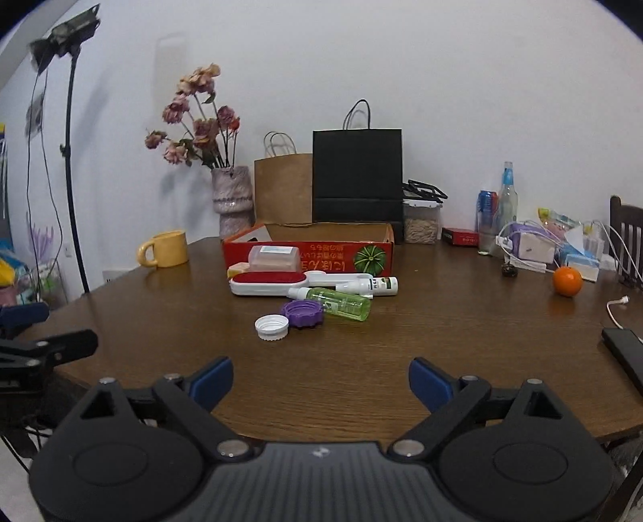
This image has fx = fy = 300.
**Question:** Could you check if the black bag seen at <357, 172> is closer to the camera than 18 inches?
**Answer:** no

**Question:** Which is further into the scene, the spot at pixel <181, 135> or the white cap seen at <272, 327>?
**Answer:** the spot at pixel <181, 135>

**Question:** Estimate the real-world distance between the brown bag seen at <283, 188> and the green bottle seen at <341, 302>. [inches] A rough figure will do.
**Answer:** 24 inches

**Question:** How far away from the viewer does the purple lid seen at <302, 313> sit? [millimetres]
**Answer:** 377 millimetres

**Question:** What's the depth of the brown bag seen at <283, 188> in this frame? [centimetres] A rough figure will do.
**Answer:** 88 centimetres

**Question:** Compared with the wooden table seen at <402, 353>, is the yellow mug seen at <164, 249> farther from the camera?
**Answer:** yes

